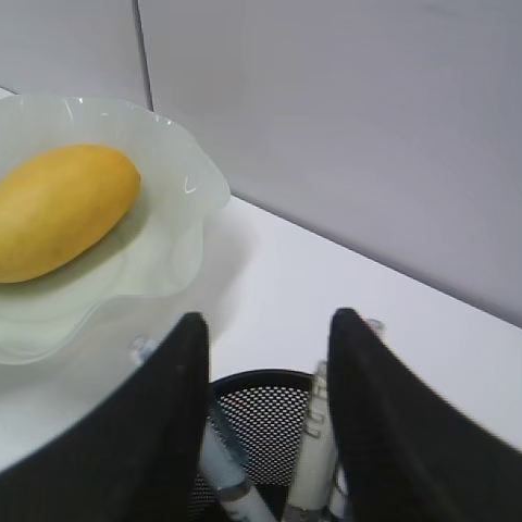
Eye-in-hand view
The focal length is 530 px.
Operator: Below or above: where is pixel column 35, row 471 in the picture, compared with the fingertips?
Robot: Below.
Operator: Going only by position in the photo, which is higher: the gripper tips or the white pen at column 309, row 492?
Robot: The gripper tips.
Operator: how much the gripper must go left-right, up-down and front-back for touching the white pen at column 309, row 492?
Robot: Right 1.0 cm, down 5.0 cm, forward 0.5 cm.
